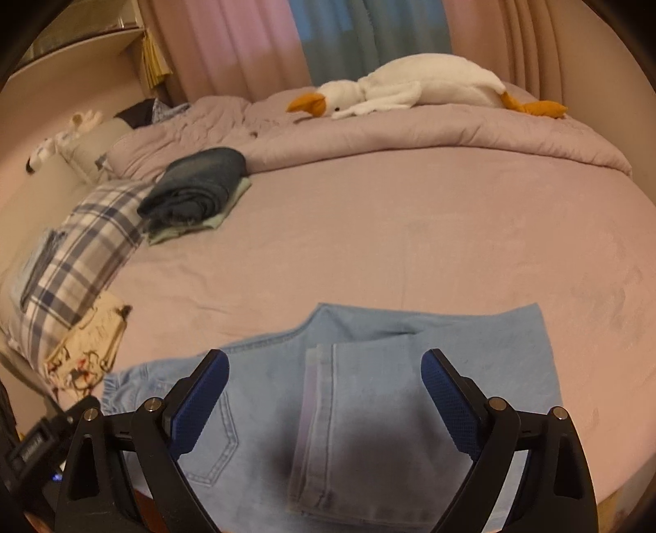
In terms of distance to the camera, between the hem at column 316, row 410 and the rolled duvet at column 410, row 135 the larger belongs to the rolled duvet.
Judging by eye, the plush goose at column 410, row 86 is 0.520 metres from the camera.
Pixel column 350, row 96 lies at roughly 0.648 metres from the camera.
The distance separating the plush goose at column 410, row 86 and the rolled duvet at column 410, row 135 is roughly 0.226 metres.
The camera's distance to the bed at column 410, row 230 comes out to 0.322 metres.
